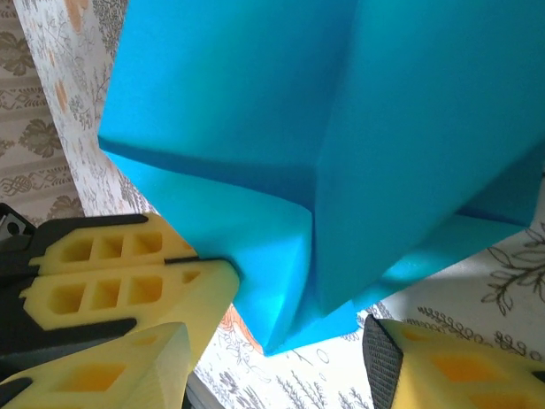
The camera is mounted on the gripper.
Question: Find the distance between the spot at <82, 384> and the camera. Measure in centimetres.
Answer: 6.8cm

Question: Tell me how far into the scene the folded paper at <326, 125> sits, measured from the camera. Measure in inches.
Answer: 3.2in

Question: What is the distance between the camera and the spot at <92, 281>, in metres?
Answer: 0.110m

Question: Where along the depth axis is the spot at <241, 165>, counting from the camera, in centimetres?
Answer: 8.6cm

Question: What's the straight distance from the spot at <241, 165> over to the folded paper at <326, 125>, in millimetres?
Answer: 23mm

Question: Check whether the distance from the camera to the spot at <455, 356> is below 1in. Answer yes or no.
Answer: no

